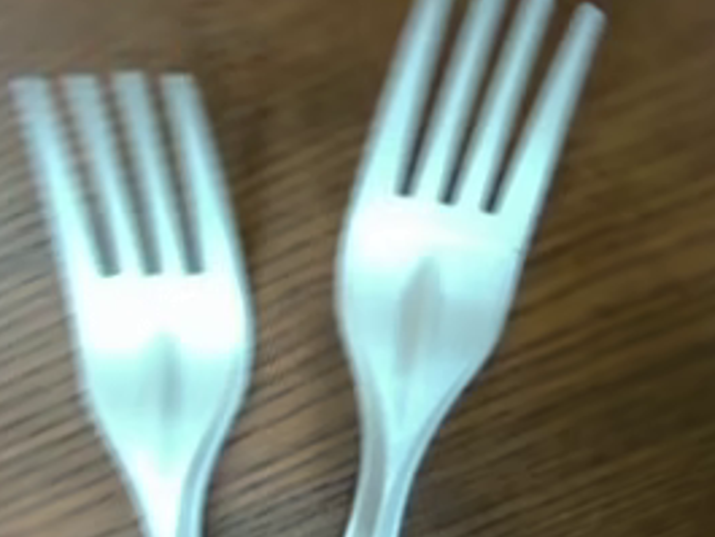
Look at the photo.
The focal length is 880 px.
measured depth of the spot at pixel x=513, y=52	0.128 m
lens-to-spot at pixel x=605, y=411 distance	0.140 m
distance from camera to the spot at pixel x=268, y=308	0.137 m
